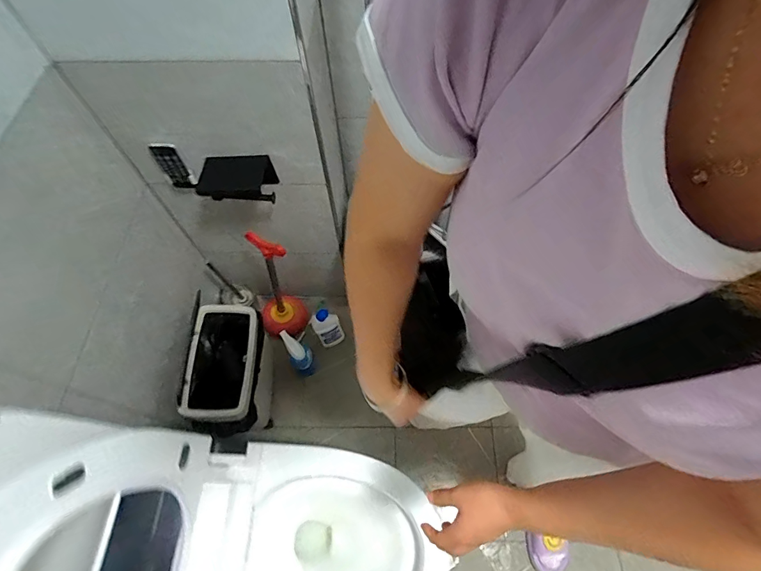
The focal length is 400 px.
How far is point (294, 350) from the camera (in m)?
1.234
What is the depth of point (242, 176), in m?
0.855
